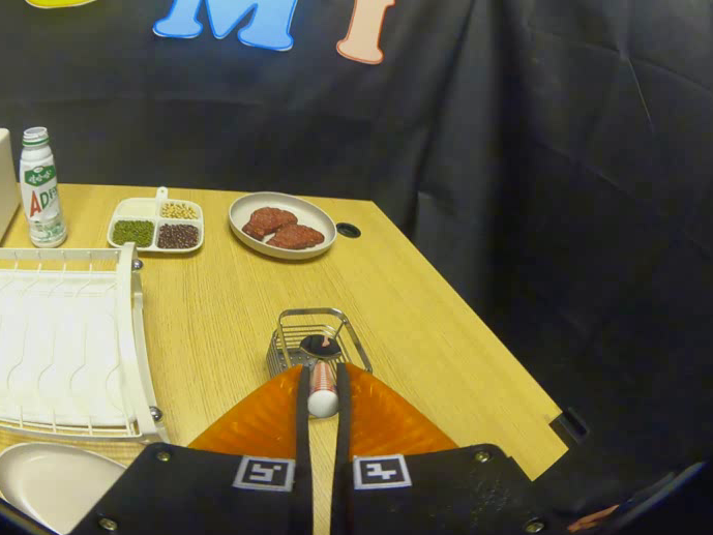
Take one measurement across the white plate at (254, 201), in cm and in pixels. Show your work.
True size ≈ 19.5 cm
Opposite edges: (228, 210), (333, 240)
Size in the image = sqrt((333 - 228)^2 + (240 - 210)^2) = 109 px
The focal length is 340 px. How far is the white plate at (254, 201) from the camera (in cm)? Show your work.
Depth = focal length * true size / size in the image = 340 * 19.5 / 109 = 60.8 cm
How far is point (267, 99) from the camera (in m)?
0.76
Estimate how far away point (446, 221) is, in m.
1.09
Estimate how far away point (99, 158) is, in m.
0.64
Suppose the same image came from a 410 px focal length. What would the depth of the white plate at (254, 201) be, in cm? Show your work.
Depth = focal length * true size / size in the image = 410 * 19.5 / 109 = 73.3 cm
